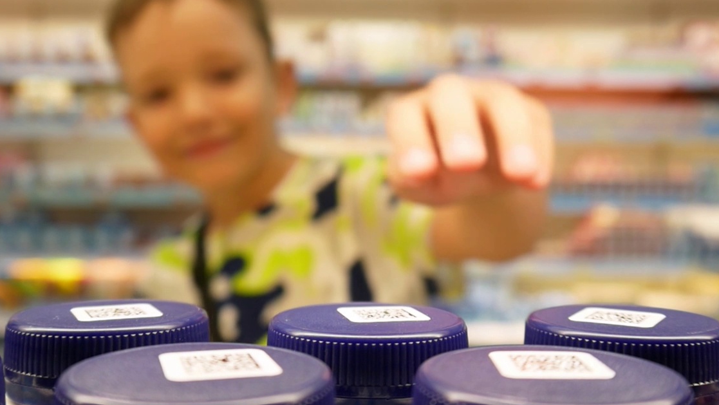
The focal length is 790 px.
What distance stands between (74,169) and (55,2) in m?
0.85

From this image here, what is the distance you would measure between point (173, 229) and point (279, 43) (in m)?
1.02

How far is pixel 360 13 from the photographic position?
3.53 metres

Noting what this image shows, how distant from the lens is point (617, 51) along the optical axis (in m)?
3.33

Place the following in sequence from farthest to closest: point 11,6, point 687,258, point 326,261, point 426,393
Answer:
point 11,6
point 687,258
point 326,261
point 426,393

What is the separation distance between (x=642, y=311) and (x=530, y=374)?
0.78 ft

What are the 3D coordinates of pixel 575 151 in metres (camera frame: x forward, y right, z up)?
(3.55, 0.98, 0.23)

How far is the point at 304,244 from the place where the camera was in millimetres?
1627

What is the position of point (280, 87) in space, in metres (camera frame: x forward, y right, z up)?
(1.90, -0.19, 0.28)

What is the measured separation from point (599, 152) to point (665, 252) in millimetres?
571

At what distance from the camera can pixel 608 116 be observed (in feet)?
10.6

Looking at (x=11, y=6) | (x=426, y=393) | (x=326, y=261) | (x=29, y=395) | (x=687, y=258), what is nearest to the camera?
(x=426, y=393)

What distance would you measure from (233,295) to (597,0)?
254 cm

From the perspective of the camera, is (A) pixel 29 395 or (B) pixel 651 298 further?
(B) pixel 651 298

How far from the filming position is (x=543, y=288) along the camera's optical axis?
3600 millimetres

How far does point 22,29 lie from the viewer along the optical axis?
3785mm

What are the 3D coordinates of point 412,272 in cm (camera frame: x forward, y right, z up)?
(150, 10, -13)

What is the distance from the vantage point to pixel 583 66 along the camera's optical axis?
317 cm

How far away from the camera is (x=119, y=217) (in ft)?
12.2

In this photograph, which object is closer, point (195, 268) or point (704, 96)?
point (195, 268)

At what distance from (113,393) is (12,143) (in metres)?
3.76

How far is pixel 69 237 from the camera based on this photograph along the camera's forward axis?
3505 millimetres

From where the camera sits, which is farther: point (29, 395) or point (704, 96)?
point (704, 96)
